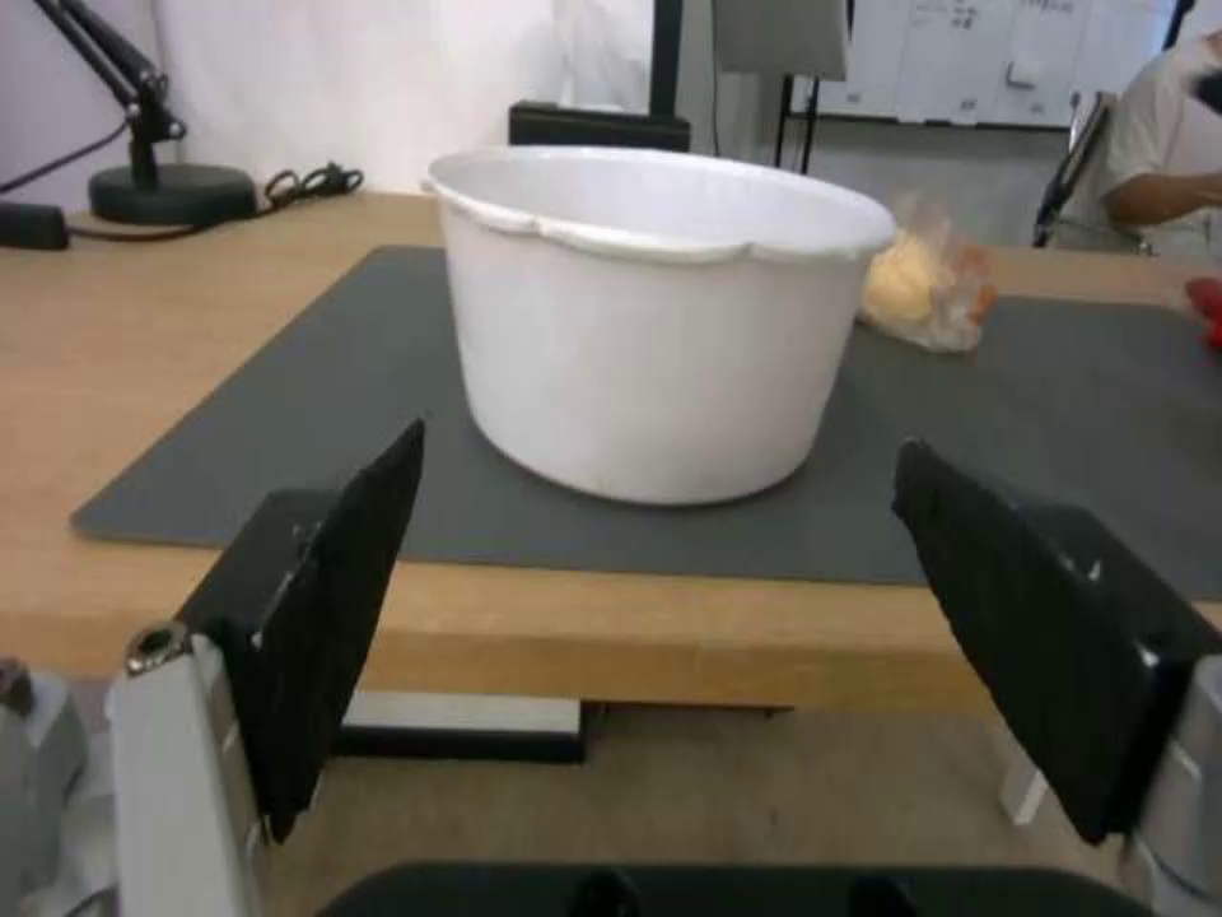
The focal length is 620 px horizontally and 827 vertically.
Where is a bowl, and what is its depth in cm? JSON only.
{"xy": [656, 317], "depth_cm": 23.7}
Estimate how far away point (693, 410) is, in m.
0.259
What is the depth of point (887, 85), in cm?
260.3
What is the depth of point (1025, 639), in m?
0.090
